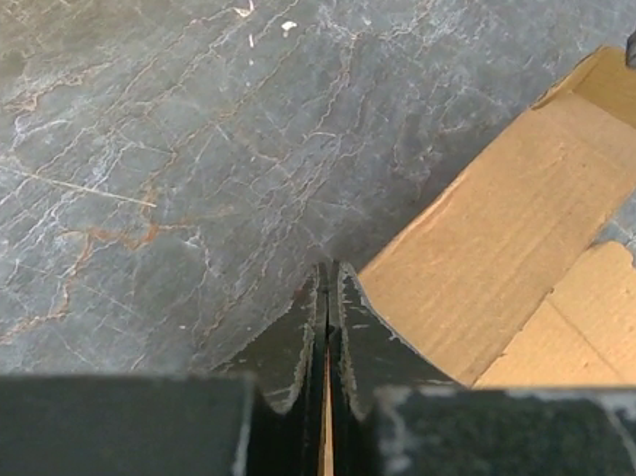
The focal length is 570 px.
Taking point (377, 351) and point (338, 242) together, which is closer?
point (377, 351)

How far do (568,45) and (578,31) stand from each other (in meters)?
0.01

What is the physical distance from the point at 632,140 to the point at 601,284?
0.11 m

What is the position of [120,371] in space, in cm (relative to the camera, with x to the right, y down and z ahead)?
(-8.4, 5.6, 24.7)

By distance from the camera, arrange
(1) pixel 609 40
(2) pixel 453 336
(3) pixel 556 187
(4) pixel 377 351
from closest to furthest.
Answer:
(4) pixel 377 351 → (2) pixel 453 336 → (3) pixel 556 187 → (1) pixel 609 40

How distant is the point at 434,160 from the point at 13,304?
8.31 inches

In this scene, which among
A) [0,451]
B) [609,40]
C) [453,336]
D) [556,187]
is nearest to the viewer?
[0,451]

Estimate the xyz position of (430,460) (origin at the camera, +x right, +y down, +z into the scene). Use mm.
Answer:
(6, 12, 32)

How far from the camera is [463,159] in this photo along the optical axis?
308mm

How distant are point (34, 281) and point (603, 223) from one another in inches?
8.99

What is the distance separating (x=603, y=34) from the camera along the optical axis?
352 millimetres

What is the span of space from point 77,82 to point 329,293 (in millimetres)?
209

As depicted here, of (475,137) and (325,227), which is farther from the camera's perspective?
(475,137)

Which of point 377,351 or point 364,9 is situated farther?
point 364,9

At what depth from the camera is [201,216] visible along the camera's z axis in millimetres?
270

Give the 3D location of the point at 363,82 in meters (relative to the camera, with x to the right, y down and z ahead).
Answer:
(0.025, -0.085, 0.306)

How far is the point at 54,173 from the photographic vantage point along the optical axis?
26.0 centimetres

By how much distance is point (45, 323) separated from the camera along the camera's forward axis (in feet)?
0.81

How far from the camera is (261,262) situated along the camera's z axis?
271 millimetres

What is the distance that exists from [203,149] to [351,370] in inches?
8.42

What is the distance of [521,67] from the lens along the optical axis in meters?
0.33

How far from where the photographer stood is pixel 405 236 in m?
0.19

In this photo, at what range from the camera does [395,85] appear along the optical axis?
1.017 feet
